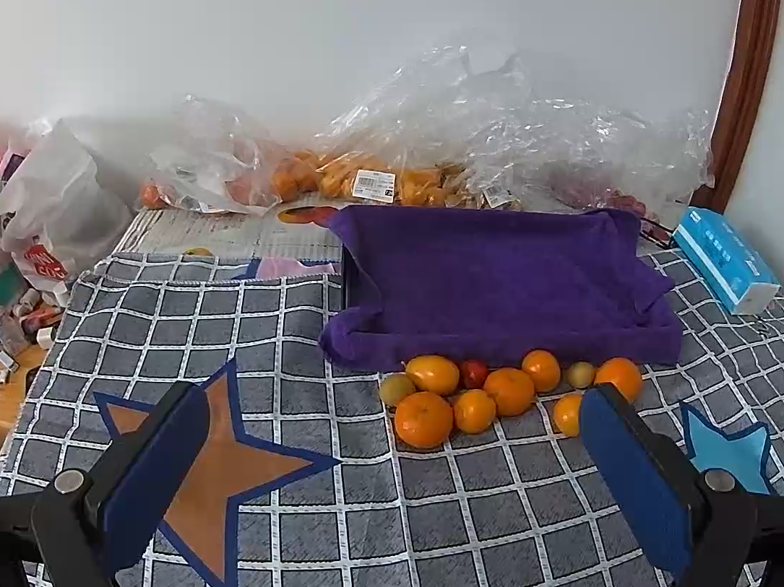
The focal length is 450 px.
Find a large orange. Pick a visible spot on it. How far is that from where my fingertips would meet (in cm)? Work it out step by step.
Where the fingertips would meet: at (394, 375), depth ≈ 13.1 cm
Large orange: at (425, 417), depth ≈ 29.0 cm
Forward = object depth − fingertip depth = 29.0 − 13.1 = 15.9 cm
Right of the fingertips ≈ 2.1 cm
Down from the fingertips ≈ 7.3 cm
Distance = √(forward² + right² + down²) = √(15.9² + 2.1² + 7.3²) = 17.6 cm
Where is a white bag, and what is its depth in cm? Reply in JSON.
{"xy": [48, 211], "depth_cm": 45.9}
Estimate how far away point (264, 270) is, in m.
0.445
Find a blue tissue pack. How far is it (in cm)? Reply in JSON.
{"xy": [734, 270], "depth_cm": 42.2}
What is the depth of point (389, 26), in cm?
53.9
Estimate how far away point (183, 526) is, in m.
0.222
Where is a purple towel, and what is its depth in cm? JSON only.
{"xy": [493, 287], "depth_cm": 44.9}
